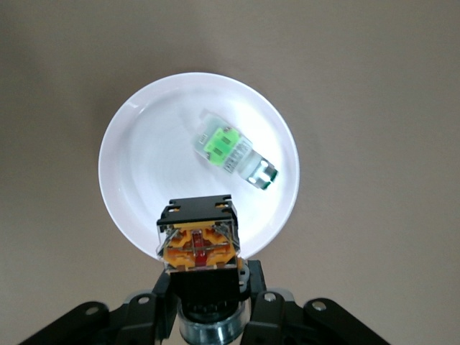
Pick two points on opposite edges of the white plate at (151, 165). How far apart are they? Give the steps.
Real size ≈ 18.3 cm
Opposite edges: (98, 166), (298, 164)
Size in the image = sqrt((298 - 98)^2 + (166 - 164)^2) = 200 px
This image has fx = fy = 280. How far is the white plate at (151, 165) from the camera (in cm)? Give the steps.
Depth = focal length * real size / size in the image = 280 * 18.3 / 200 = 25.6 cm
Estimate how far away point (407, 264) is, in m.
0.30
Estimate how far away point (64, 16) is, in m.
0.24
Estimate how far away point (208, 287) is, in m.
0.12
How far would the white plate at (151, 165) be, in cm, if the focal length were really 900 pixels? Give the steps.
Depth = focal length * real size / size in the image = 900 * 18.3 / 200 = 82.3 cm
